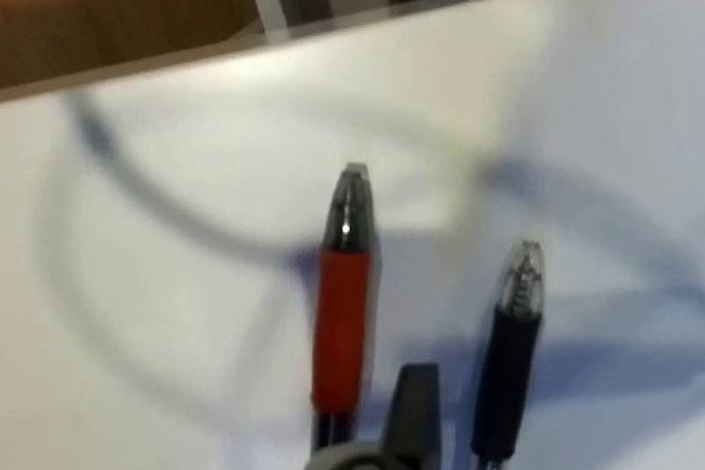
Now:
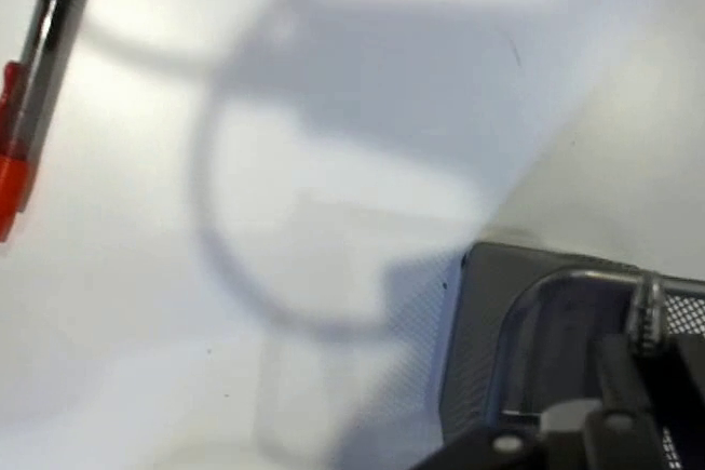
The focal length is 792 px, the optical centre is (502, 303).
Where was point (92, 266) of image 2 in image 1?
out of view
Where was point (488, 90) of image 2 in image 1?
out of view
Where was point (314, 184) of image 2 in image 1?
out of view
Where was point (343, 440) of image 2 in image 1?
out of view
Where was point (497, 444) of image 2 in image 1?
on the gripper
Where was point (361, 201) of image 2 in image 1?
out of view
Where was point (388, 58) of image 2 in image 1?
out of view
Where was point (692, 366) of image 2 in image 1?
on the gripper
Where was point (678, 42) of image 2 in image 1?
out of view
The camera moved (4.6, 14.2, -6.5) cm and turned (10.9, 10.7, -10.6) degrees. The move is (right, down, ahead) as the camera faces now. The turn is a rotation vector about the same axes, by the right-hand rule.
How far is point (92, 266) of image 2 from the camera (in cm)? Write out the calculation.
In image 1: out of view, so can't triangulate
Depth ≈ 25.7 cm
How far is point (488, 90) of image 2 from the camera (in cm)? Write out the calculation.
In image 1: out of view, so can't triangulate
Depth ≈ 27.5 cm
